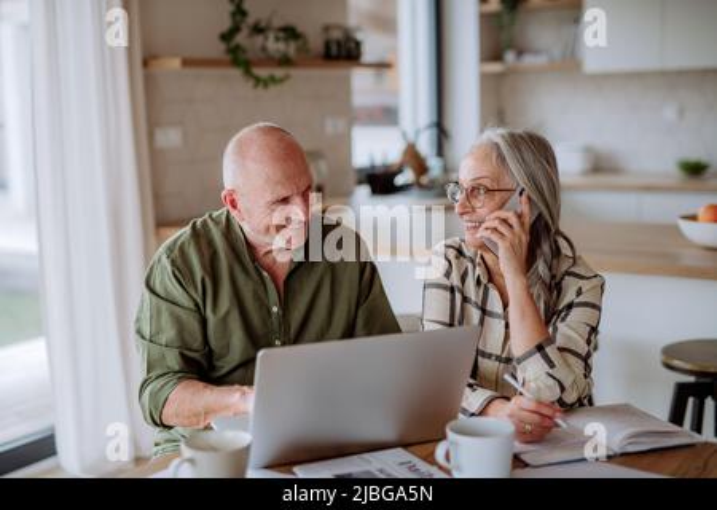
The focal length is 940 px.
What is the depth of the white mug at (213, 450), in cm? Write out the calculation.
Edge pixels: (180, 453), (249, 454)
Real size ≈ 9.1 cm
Size in pixels = √((249 − 180)² + (454 − 453)²) = 69 px
Depth = focal length × real size ÷ size in pixels = 940 × 9.1 ÷ 69 = 124.0 cm
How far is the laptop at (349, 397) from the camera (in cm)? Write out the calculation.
Edge pixels: (252, 409), (465, 385)
Real size ≈ 31.9 cm
Size in pixels = √((465 − 252)² + (409 − 385)²) = 214 px
Depth = focal length × real size ÷ size in pixels = 940 × 31.9 ÷ 214 = 140.1 cm
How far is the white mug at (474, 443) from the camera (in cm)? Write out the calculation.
Edge pixels: (435, 448), (514, 448)
Real size ≈ 11.0 cm
Size in pixels = 514 − 435 = 79 px
Depth = focal length × real size ÷ size in pixels = 940 × 11.0 ÷ 79 = 130.9 cm
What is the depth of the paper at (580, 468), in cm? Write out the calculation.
Edge pixels: (512, 476), (667, 476)
Real size ≈ 23.5 cm
Size in pixels = 667 − 512 = 155 px
Depth = focal length × real size ÷ size in pixels = 940 × 23.5 ÷ 155 = 142.5 cm
